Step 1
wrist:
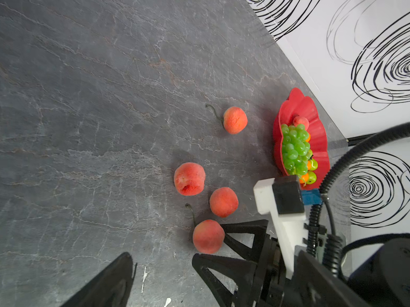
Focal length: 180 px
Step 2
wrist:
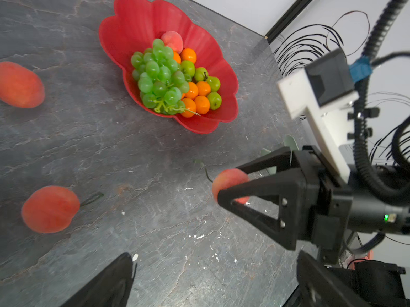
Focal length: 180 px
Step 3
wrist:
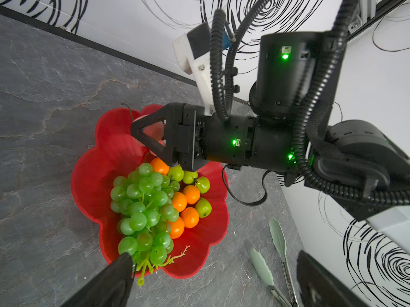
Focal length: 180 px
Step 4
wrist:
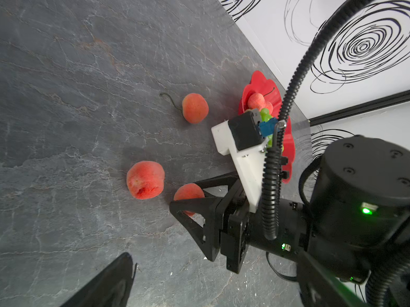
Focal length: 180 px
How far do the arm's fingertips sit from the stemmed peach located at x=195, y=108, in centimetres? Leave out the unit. 20.8
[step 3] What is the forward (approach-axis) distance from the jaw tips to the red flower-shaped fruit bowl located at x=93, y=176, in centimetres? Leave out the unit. 12.3
